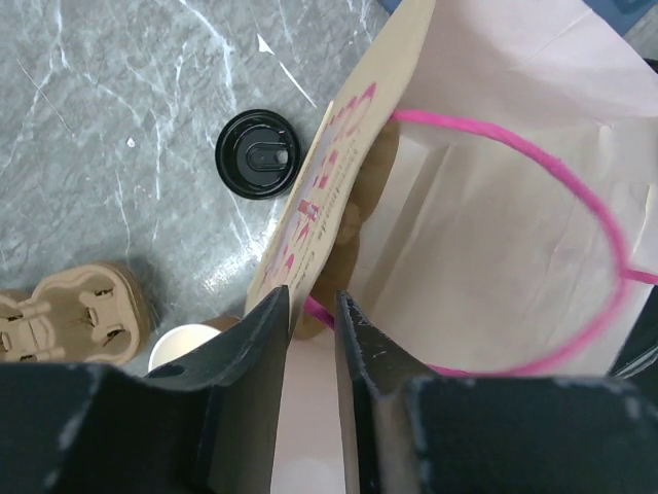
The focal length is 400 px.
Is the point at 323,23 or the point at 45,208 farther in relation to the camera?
the point at 45,208

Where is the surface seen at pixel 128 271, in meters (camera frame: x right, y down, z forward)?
(-0.199, 0.021, 0.398)

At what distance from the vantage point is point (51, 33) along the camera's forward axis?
1.426ft

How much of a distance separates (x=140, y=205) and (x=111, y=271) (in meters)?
0.090

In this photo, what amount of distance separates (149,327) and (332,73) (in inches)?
12.55

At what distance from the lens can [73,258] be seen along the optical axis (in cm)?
45.0

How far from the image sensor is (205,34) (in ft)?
1.381

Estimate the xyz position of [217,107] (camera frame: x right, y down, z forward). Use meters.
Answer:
(-0.117, -0.150, 0.425)

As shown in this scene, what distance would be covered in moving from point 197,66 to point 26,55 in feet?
0.643

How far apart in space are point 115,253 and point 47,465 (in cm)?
46.2

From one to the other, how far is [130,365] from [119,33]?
36.5 centimetres

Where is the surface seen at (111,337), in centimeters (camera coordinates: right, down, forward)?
(-23.0, 9.3, 42.5)

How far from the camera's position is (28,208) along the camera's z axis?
1.479 feet

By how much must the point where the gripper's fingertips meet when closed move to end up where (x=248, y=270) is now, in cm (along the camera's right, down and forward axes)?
(-7.9, 0.4, 28.5)

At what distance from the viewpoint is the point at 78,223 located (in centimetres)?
44.7

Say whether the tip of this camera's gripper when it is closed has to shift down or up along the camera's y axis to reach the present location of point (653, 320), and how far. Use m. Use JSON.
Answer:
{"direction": "down", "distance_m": 0.054}

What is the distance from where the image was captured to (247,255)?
43.3 centimetres

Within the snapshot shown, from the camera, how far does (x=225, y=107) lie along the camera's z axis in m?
0.424

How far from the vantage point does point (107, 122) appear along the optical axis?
436 mm

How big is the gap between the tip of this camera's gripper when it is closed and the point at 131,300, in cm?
29.9

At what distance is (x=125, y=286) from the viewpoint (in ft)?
1.250

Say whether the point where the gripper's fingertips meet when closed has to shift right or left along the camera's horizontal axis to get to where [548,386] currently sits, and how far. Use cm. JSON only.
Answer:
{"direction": "right", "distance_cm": 2.4}

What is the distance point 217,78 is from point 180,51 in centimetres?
5.0

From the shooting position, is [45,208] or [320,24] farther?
[45,208]

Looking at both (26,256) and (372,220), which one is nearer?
(372,220)
